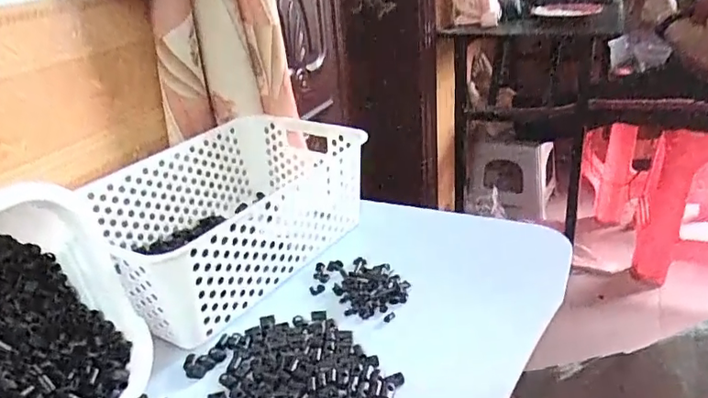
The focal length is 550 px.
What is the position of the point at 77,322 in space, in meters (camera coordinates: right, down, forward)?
(-0.219, 0.098, 0.437)

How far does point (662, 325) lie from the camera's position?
141.4 centimetres

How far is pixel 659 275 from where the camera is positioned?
150.6 centimetres

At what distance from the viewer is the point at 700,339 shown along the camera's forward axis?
81.6 centimetres

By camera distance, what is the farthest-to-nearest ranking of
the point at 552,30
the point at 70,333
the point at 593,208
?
1. the point at 593,208
2. the point at 552,30
3. the point at 70,333

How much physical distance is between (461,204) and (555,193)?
36.1 cm

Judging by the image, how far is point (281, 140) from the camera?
70.4 centimetres

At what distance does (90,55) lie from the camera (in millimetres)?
598

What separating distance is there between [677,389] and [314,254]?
23.83 inches

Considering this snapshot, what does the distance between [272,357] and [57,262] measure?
0.193 metres

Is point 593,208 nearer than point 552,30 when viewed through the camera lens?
No

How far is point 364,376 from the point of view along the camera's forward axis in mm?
448

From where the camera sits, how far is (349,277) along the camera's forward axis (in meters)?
0.572

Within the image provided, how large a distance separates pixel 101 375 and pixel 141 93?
0.352 m

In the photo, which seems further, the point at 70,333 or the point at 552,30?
the point at 552,30

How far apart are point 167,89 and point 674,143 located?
52.44 inches

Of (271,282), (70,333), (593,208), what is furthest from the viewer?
(593,208)

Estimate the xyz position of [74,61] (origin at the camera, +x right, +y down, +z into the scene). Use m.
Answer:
(-0.299, -0.147, 0.592)

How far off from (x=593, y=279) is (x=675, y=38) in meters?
0.660

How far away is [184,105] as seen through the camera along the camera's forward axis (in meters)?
0.684

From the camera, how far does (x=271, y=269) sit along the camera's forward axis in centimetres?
55.0

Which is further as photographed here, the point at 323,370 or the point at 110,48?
the point at 110,48

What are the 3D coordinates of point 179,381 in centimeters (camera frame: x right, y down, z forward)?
(-14.8, 15.4, 46.9)
